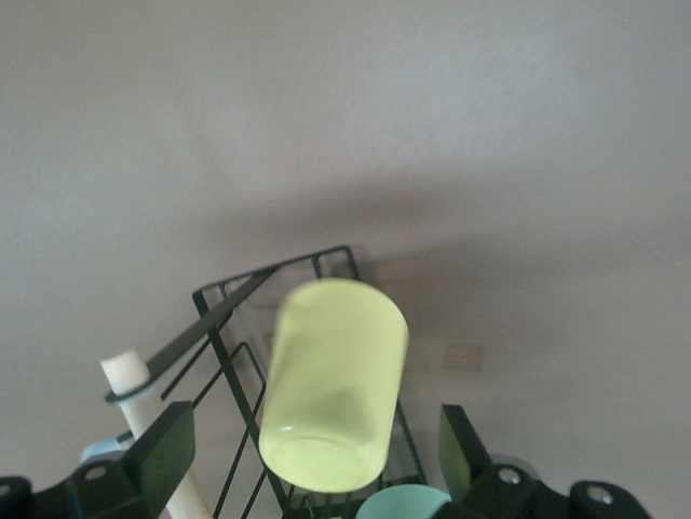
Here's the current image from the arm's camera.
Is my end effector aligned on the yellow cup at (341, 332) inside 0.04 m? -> yes
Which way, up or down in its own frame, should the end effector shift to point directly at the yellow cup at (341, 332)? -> Up.
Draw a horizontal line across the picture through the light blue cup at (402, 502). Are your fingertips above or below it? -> Above.
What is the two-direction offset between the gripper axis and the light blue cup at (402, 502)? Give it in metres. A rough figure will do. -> 0.05 m right, 0.11 m down.
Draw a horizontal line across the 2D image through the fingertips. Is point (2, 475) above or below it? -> Below.
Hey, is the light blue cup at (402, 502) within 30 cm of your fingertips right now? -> yes
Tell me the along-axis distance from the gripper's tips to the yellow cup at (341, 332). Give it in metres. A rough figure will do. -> 0.04 m forward.
